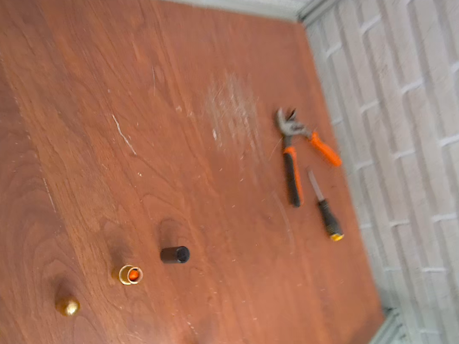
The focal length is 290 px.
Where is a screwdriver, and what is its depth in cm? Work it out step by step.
Position in the image: (330, 221)
Endpoints: (309, 169), (338, 240)
Size in pixels = √((338 − 309)² + (240 − 169)²) = 77 px
Physical size ≈ 15.6 cm
Depth = focal length × physical size / size in pixels = 290 × 15.6 / 77 = 58.8 cm
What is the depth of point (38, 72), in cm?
32.2
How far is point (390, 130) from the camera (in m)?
0.641
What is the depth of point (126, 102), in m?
0.378
